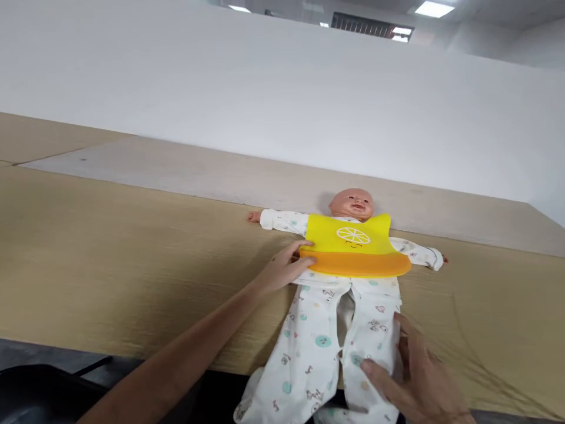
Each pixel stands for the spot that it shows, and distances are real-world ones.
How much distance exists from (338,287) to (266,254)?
18.2 cm

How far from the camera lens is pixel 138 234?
454 mm

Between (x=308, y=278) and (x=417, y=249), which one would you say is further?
(x=417, y=249)

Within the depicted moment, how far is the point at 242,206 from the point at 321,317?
1.282 feet

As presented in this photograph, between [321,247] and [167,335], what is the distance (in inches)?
11.41

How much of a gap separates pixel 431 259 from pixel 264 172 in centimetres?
62.8

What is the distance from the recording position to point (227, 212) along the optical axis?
0.516m

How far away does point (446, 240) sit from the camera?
0.442 meters

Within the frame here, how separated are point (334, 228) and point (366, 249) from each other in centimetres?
8.9

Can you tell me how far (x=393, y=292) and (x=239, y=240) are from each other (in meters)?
0.338

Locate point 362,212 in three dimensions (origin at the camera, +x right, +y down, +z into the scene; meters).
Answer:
(0.192, 0.001, 0.414)

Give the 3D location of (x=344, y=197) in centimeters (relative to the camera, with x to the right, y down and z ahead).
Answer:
(15.8, -4.7, 44.5)

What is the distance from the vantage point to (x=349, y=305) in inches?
11.92

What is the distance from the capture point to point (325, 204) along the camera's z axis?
576 millimetres

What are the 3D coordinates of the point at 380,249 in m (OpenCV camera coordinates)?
(0.195, 0.100, 0.338)

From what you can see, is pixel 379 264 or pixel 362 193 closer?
pixel 379 264

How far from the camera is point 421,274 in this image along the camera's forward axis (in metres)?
0.371

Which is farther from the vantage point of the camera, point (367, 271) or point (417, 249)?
point (417, 249)

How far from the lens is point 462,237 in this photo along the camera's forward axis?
44.9 cm

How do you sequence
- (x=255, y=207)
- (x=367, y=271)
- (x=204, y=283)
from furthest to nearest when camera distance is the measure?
1. (x=255, y=207)
2. (x=204, y=283)
3. (x=367, y=271)

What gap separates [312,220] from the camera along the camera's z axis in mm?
430

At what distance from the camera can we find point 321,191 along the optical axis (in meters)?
0.632

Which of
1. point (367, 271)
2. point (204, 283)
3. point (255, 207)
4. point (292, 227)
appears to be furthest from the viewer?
point (255, 207)
